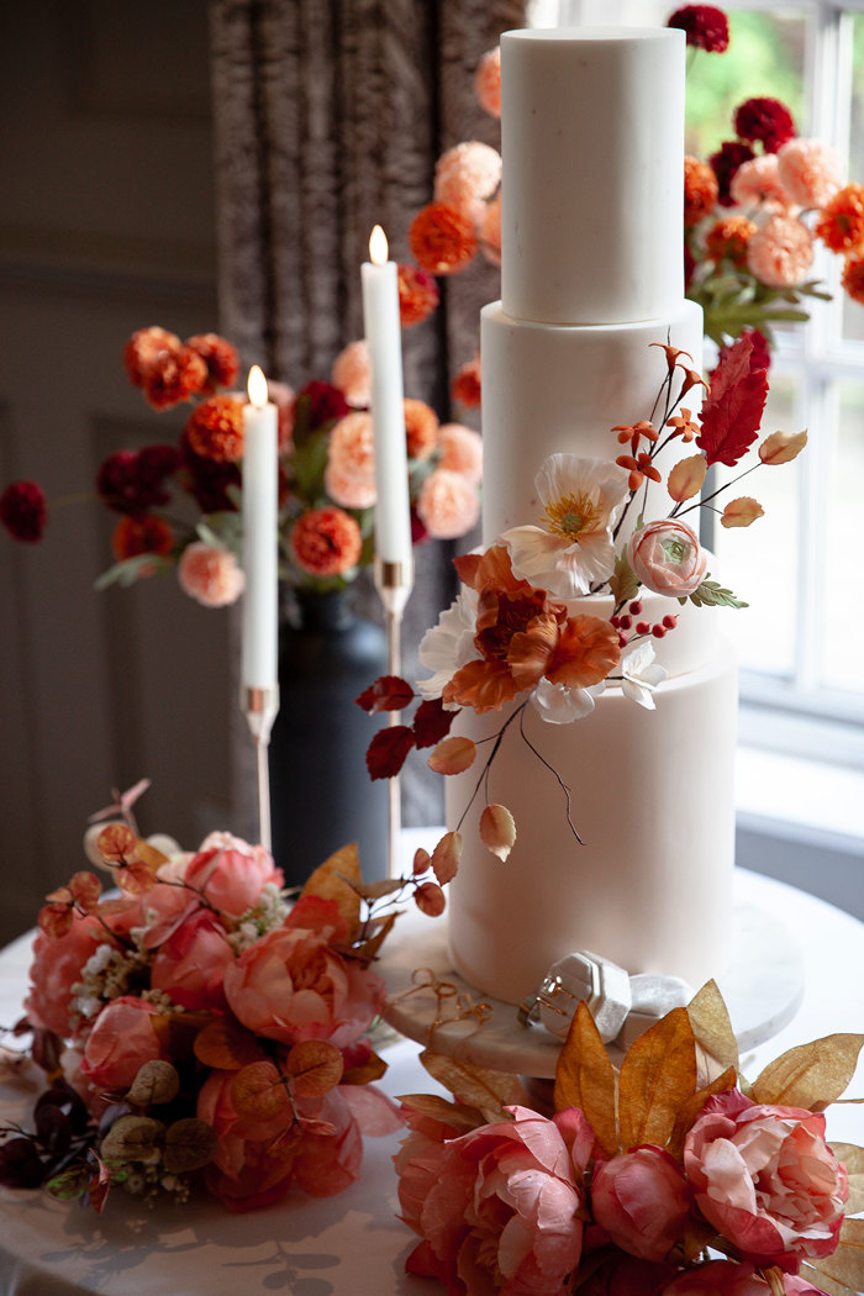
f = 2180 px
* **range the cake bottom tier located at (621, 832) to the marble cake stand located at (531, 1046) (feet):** 0.5
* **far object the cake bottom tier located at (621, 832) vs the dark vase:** dark vase
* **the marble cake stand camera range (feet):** 4.8
